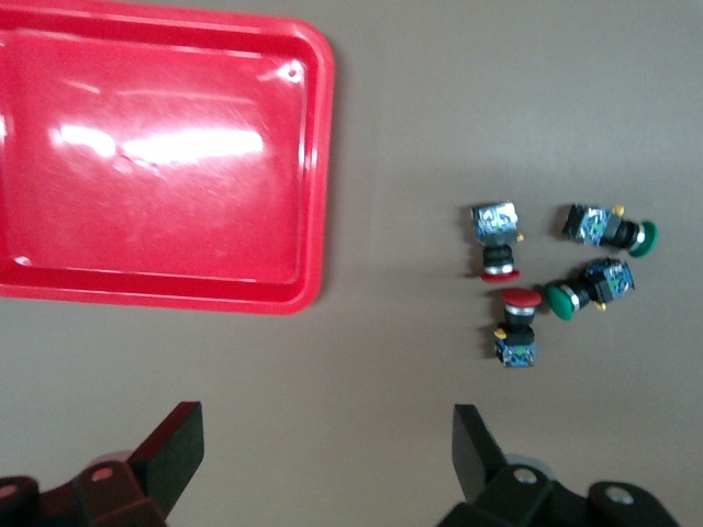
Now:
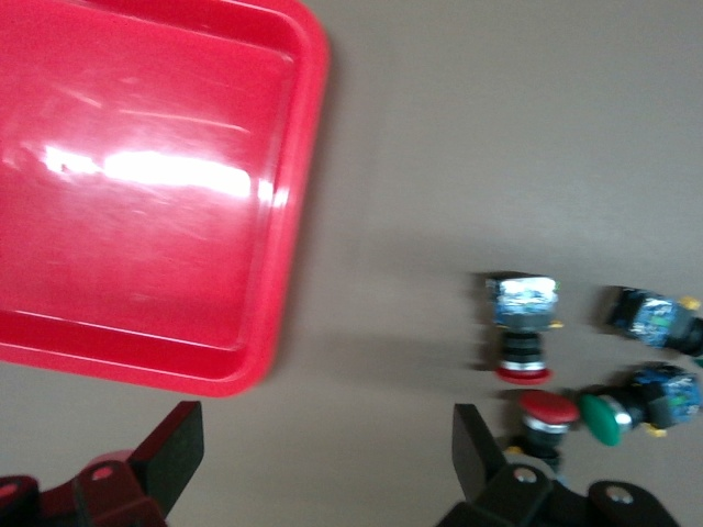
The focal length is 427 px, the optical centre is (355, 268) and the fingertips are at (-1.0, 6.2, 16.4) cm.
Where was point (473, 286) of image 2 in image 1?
[459, 216]
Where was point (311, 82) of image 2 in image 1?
[324, 80]
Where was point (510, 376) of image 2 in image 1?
[492, 279]
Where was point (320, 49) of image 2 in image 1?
[328, 55]
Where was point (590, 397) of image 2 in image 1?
[553, 288]
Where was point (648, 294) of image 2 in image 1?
[588, 208]
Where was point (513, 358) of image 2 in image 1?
[493, 265]
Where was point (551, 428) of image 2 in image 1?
[525, 312]
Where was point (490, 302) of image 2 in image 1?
[472, 226]
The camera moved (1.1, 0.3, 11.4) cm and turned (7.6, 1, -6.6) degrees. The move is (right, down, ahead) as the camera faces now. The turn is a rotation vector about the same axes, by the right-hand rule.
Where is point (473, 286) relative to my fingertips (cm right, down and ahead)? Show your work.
Same point in image 1: (459, 216)
Lens distortion: small, but the parallax is too slight for a reliable depth
Depth ≈ 31.9 cm
Right of the camera = (x − centre x) × depth / focal length = (473 − 355) × 31.9 / 427 = 8.8 cm
Down from the camera = (y − centre y) × depth / focal length = (286 − 268) × 31.9 / 427 = 1.3 cm
From the fingertips = (right, down, depth) − fingertips = (8.8, 1.3, 31.9) − (-1.0, 6.2, 16.4) = (9.8, -4.9, 15.5) cm
Between the fingers? no
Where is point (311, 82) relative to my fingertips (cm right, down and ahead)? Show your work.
Same point in image 1: (324, 80)
Lens distortion: small
Corrected for the turn = (324, 80) rotated by (-7.6, -1, 6.6) degrees = (336, 141)
Shift in y = 141 − 82 = 59 px
Pixels from centre = 141 − 268 = -127 px
Depth = (focal length × move down − pixels from centre × move ahead) / shift = (427 × 0.3 − (-127) × 11.4) / 59 = (128.1 − (-1447.8)) / 59 = 1575.9 / 59 = 26.7 cm
Right of the camera = (x − centre x) × depth / focal length = (311 − 355) × 26.7 / 427 = -2.8 cm
Down from the camera = (y − centre y) × depth / focal length = (82 − 268) × 26.7 / 427 = -11.6 cm
From the fingertips = (right, down, depth) − fingertips = (-2.8, -11.6, 26.7) − (-1.0, 6.2, 16.4) = (-1.8, -17.8, 10.3) cm
Between the fingers? no
